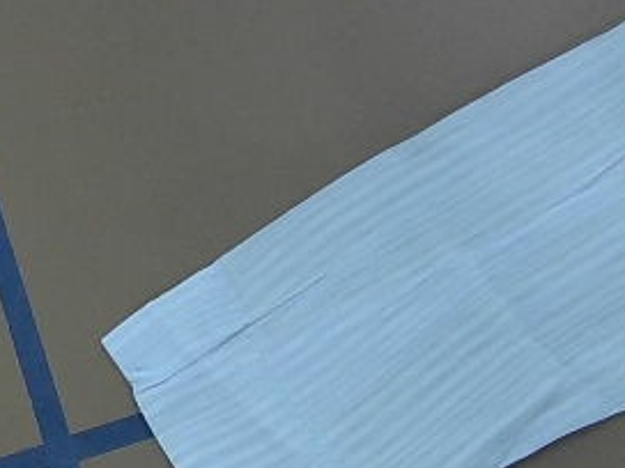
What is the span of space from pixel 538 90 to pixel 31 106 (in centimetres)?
19.0

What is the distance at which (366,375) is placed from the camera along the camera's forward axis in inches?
15.10

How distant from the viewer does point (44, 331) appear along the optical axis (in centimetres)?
37.3

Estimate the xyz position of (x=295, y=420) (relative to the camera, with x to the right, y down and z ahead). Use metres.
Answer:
(-0.006, 0.066, 0.376)

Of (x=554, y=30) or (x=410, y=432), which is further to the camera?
(x=554, y=30)

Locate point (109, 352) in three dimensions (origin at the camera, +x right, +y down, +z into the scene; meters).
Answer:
(-0.072, 0.042, 0.374)

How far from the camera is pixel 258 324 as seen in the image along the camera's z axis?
38.4 centimetres

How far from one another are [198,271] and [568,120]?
15.0cm

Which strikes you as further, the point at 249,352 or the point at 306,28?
the point at 306,28

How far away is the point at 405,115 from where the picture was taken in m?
0.41

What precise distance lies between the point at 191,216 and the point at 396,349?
8.8 cm

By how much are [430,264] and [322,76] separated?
82 mm

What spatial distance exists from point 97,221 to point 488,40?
0.16 meters

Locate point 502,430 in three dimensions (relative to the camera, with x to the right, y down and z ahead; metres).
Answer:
(0.067, 0.070, 0.387)

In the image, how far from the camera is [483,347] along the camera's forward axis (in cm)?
39.3

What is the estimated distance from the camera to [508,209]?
1.337 feet

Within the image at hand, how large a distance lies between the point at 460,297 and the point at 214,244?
9.1cm

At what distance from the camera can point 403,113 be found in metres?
0.41

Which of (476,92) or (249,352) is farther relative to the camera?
(476,92)

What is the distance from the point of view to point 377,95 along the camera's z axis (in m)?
0.41

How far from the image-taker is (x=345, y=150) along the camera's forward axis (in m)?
0.41
